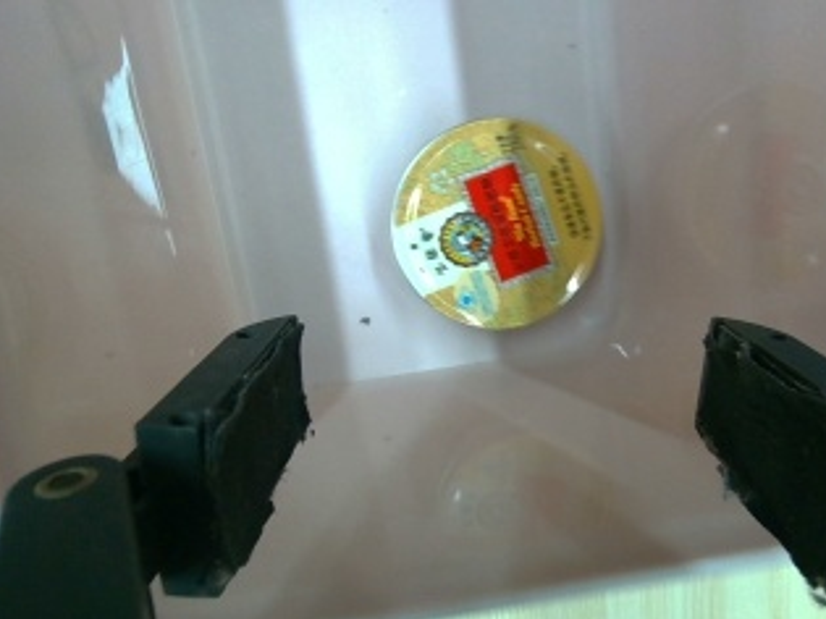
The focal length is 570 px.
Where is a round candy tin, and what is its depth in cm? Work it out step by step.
Location: (494, 213)
Endpoints: (424, 150), (570, 296)
Size in the image = sqrt((570 - 424)^2 + (296 - 150)^2) = 206 px
Actual size: about 6.9 cm
Depth = focal length * actual size / size in the image = 570 * 6.9 / 206 = 19.1 cm
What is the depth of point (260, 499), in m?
0.08
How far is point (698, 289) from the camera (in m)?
0.23
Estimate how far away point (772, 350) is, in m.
0.08
